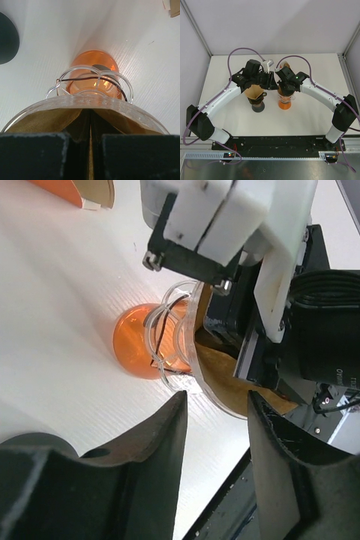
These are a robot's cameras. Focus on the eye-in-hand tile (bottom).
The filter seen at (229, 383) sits 36 millimeters from the gripper's fingertips.
